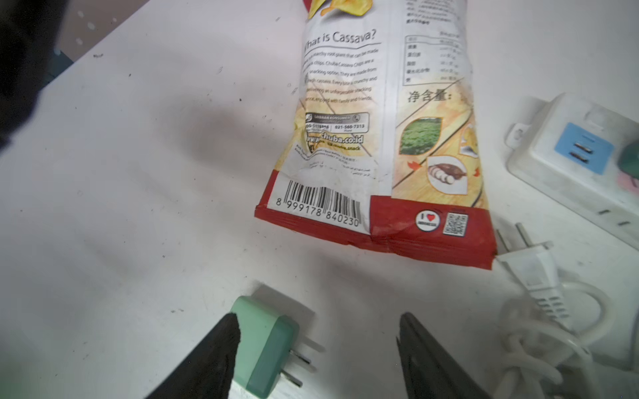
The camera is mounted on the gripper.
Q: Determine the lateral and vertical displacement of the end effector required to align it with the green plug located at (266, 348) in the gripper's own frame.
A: left: 30 millimetres, down: 52 millimetres
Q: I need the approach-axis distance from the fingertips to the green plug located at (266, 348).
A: 22 millimetres
